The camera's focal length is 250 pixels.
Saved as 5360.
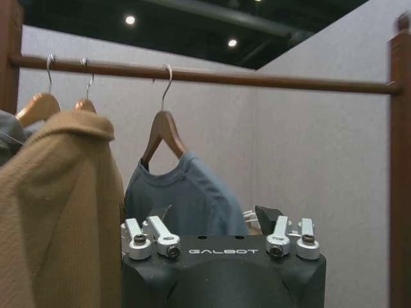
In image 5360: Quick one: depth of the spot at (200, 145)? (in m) I'd estimate 1.31 m.
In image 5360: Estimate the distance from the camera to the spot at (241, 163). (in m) About 1.39 m from the camera.
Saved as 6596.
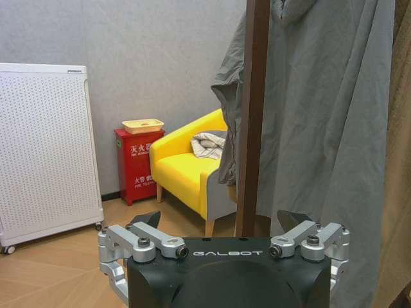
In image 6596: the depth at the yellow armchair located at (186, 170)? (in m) Roughly 1.65 m from the viewpoint.
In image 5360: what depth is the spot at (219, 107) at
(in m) 1.35 m or so.
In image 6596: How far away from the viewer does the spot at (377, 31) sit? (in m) About 0.33 m.
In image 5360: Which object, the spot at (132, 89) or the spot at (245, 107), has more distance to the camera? The spot at (245, 107).
